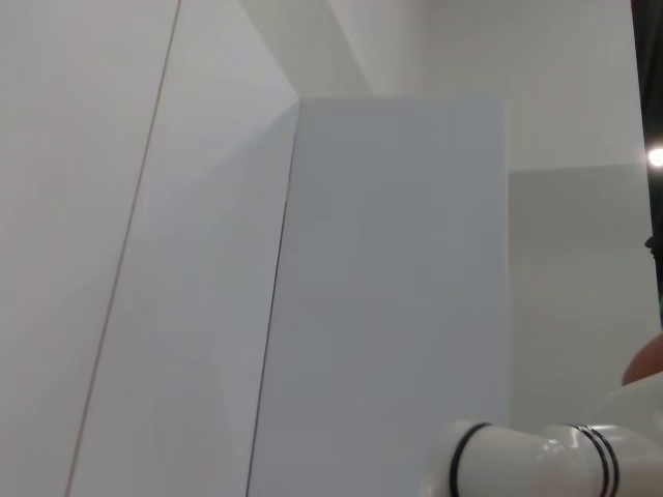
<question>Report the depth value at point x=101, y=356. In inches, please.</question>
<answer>about 26.4in</answer>
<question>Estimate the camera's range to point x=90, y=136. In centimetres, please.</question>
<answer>about 67.3cm</answer>
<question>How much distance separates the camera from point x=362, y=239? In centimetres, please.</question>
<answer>about 108.1cm</answer>
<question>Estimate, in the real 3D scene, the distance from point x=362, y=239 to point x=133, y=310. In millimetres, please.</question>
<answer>about 463mm</answer>
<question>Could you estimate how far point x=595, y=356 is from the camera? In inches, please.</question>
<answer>about 71.3in</answer>
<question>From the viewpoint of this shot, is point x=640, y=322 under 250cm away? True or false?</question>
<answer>true</answer>
